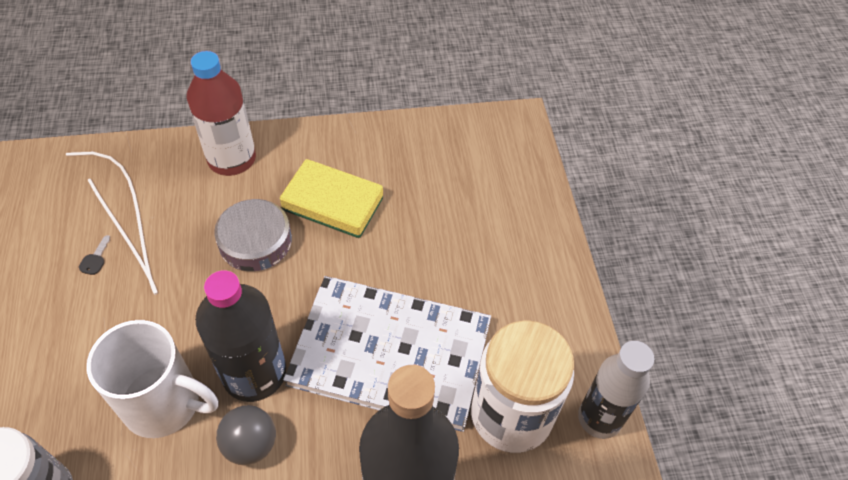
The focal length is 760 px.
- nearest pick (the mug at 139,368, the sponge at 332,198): the mug
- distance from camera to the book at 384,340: 81.2 cm
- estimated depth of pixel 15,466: 63.6 cm
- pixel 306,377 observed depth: 78.5 cm
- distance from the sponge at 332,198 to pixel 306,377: 22.8 cm
